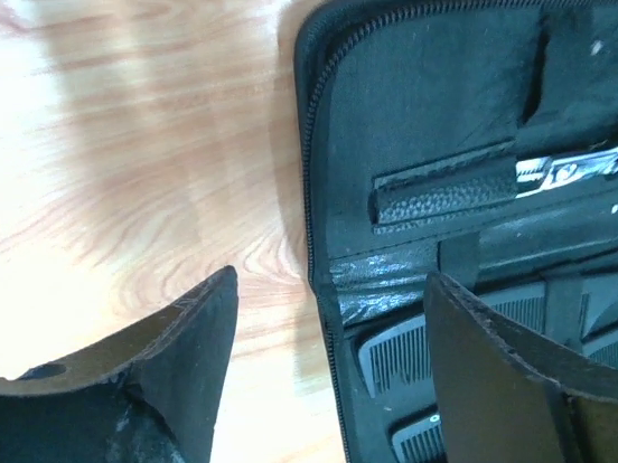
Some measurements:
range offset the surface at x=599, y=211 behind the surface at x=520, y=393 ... 5.1 inches
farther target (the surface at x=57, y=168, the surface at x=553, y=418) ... the surface at x=57, y=168
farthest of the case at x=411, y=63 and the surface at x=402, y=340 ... the surface at x=402, y=340
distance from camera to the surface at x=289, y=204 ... 6.6 inches
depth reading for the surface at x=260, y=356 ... 8.1 inches
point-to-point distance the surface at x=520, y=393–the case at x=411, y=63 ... 3.9 inches
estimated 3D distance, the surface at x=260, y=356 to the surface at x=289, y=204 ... 2.9 inches
